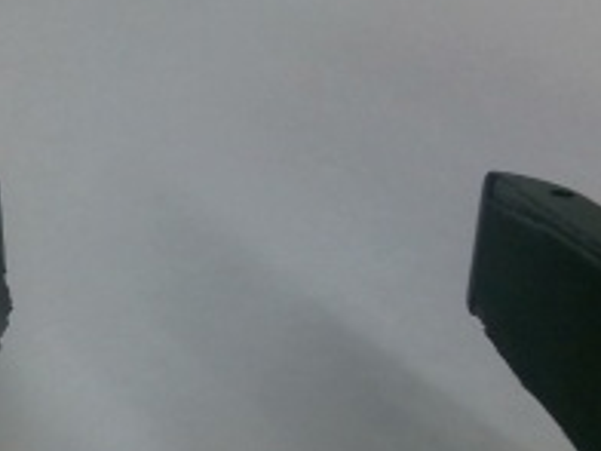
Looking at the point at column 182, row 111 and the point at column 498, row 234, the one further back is the point at column 182, row 111.
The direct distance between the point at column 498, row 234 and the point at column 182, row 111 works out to 99 mm.
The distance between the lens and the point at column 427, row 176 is 164 mm.
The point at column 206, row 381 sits 139 mm from the camera.
